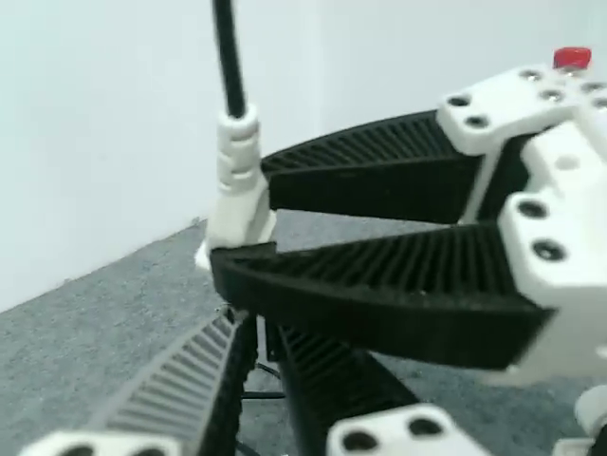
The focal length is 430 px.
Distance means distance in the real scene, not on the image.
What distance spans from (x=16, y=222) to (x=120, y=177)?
0.125 m

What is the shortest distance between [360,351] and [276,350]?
0.078ft

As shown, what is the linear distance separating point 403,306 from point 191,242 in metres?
0.540

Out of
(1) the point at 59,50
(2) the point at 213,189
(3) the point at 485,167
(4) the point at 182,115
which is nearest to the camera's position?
(3) the point at 485,167

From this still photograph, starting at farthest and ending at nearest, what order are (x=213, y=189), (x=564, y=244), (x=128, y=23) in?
1. (x=213, y=189)
2. (x=128, y=23)
3. (x=564, y=244)

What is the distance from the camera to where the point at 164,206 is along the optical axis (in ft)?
1.955

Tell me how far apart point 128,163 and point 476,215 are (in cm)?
50.6

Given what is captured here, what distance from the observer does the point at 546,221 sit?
78mm

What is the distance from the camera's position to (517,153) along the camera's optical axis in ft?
0.324

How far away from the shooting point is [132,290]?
1.606 ft

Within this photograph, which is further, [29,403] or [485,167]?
[29,403]

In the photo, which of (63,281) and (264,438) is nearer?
(264,438)

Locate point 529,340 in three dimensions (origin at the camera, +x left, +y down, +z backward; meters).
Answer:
(-0.039, 0.019, -0.074)

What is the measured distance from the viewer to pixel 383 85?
700mm

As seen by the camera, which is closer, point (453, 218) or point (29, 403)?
point (453, 218)

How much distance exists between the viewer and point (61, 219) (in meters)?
0.490

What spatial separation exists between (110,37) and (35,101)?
0.363 feet

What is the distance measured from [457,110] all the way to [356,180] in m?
0.030

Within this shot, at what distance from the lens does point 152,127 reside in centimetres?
55.1

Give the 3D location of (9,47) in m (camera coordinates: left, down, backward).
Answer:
(0.281, -0.175, -0.409)

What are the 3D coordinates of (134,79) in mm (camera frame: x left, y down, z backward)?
(202, -181, -517)

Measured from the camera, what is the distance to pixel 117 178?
53.2cm

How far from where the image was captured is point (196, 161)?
2.036ft
